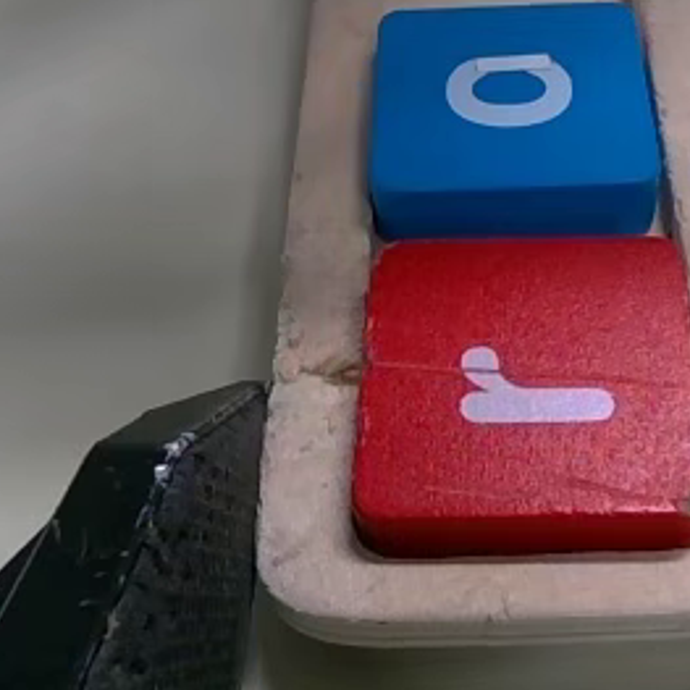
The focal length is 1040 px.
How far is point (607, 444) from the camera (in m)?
0.089
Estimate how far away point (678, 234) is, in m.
0.110
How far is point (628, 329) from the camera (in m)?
0.097
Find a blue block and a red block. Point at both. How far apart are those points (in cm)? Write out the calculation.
Blue block: at (515, 121), depth ≈ 11.2 cm
Red block: at (531, 389), depth ≈ 9.3 cm
Offset across the image ≈ 2.8 cm
Depth offset = 11.2 - 9.3 = 1.9 cm
Distance = √(offset across the image² + depth offset²) = √(2.8² + 1.9²) = 3.4 cm
